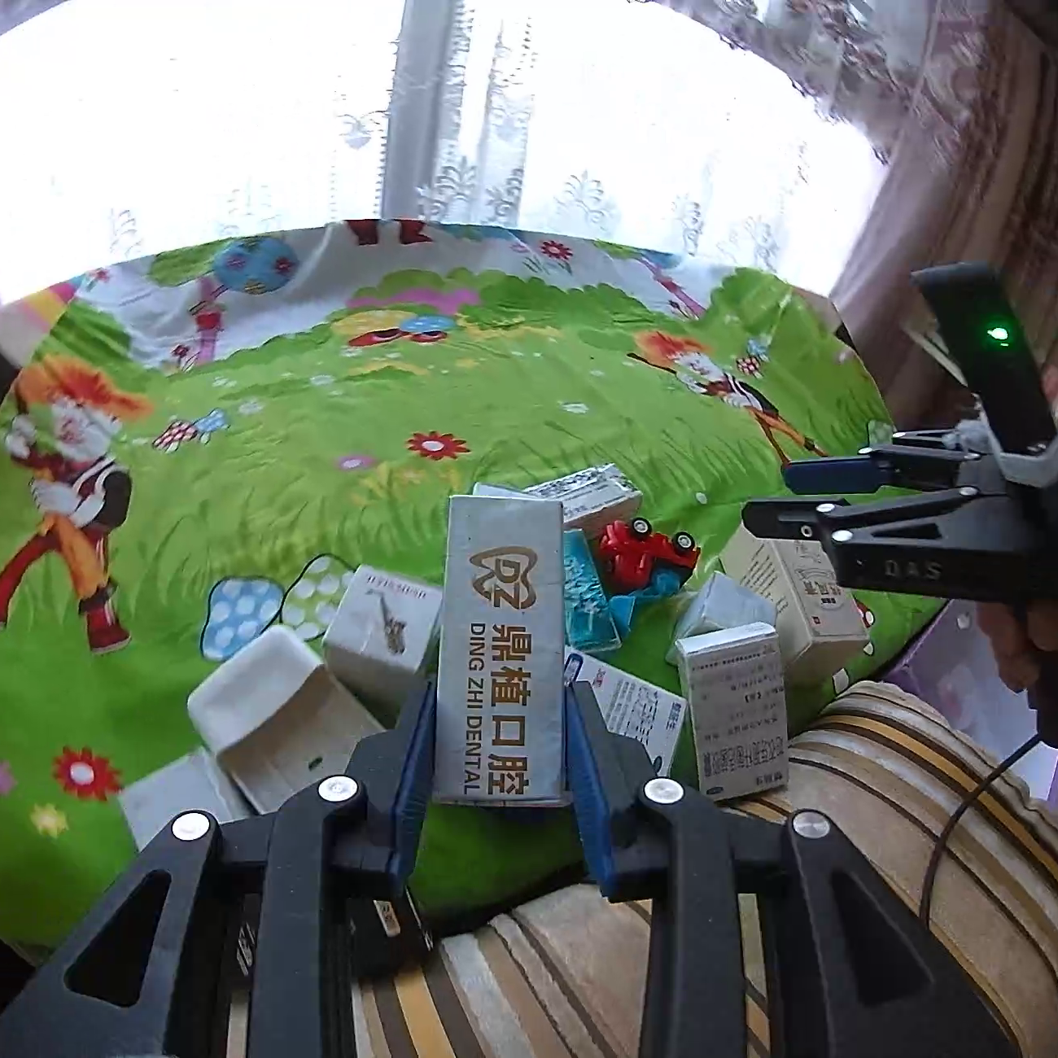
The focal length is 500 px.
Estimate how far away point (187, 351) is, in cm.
38.5
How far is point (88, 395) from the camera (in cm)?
28.4
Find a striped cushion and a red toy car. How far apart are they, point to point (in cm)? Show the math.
Striped cushion: pixel (864, 773), depth ≈ 16.4 cm
Red toy car: pixel (629, 548), depth ≈ 25.9 cm
Gap in the image plane ≈ 13.8 cm
Depth gap = 25.9 − 16.4 = 9.5 cm
Straight-line distance = √(gap in the image plane² + depth gap²) = √(13.8² + 9.5²) = 16.8 cm
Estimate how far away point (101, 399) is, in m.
0.297
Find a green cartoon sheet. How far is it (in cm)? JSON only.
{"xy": [231, 424], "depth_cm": 32.4}
